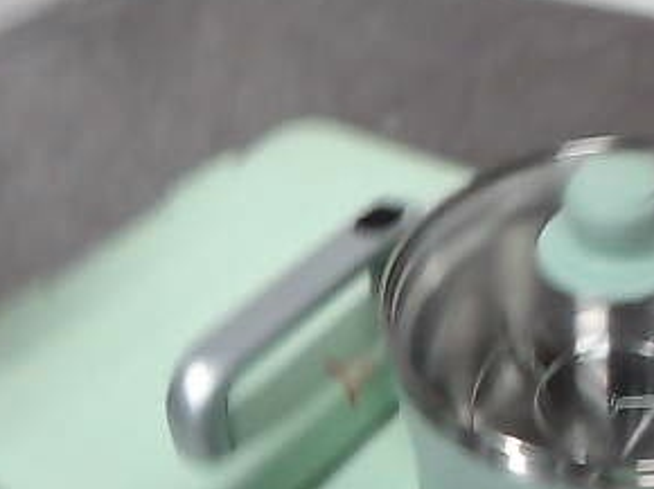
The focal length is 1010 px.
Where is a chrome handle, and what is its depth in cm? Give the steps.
Position in the image: (199, 418)
Endpoints: (176, 442), (354, 220)
Apparent span = √((354 - 176)² + (442 - 220)²) = 285 px
True span ≈ 11.3 cm
Distance from the camera = focal length × true span / apparent span = 1010 × 11.3 / 285 = 40.0 cm
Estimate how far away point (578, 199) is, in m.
0.303
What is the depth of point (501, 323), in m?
0.402
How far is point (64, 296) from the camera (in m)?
0.472
